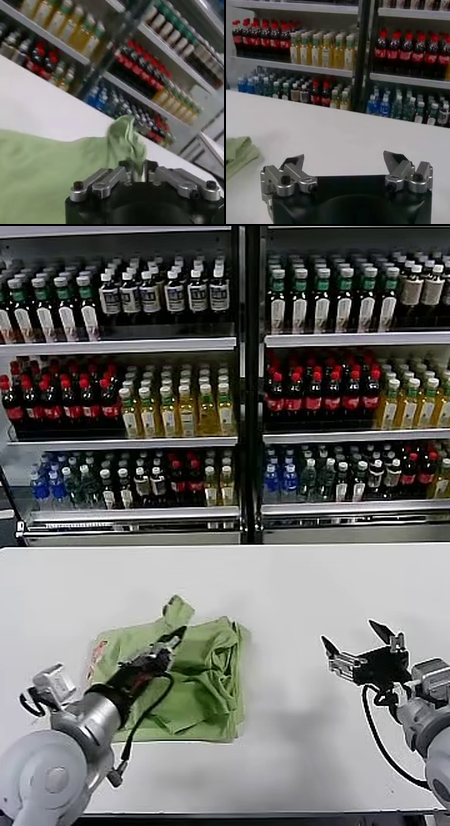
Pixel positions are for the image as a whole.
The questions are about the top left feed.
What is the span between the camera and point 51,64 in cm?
120.7

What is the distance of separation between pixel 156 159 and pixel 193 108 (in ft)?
3.601

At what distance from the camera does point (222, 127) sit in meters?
2.514

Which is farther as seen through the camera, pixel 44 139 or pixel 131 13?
pixel 131 13

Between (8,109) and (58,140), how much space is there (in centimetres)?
10.1

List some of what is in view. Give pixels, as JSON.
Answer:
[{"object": "pinched green fabric", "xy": [127, 137]}]

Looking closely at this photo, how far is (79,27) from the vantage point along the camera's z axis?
115.0 centimetres

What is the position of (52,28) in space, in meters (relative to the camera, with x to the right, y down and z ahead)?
(-0.320, -0.453, 1.119)

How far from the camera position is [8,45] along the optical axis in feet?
3.657

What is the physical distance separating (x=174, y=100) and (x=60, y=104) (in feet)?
3.786

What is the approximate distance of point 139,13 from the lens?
105.0 centimetres

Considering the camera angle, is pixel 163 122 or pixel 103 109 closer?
pixel 103 109

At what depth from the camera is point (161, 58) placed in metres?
1.584

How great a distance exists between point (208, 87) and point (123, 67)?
686mm

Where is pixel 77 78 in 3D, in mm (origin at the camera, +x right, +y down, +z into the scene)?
(-209, -203, 1259)

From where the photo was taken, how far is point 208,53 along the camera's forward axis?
1.363m

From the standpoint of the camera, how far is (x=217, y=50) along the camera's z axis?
5.568 ft

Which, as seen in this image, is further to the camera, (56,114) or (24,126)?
(56,114)
